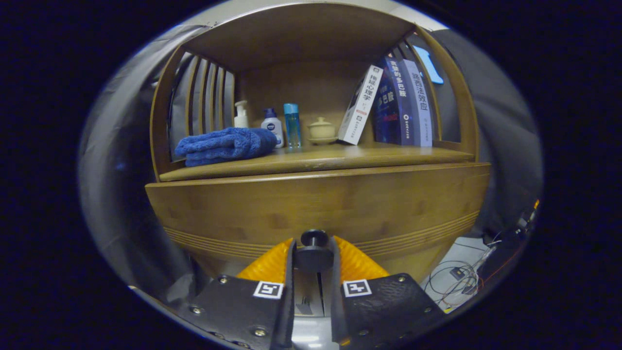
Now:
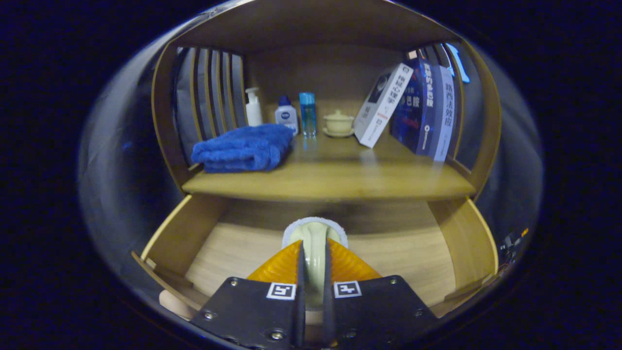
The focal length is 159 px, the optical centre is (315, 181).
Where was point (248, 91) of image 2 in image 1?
[237, 104]
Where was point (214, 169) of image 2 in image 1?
[195, 161]
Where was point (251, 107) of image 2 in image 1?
[239, 120]
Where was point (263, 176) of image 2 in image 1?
[241, 161]
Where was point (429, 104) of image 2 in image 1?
[402, 94]
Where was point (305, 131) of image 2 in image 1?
[290, 142]
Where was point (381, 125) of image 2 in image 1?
[361, 121]
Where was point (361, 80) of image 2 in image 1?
[340, 93]
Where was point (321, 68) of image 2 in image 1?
[304, 84]
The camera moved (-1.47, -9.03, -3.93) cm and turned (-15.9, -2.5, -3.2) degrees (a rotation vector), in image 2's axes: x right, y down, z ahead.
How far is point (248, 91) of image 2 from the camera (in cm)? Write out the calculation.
In image 1: (237, 104)
Lens distortion: too large to triangulate
Depth ≈ 34.6 cm
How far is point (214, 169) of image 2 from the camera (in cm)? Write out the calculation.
In image 1: (195, 161)
Lens distortion: too large to triangulate
Depth ≈ 25.8 cm
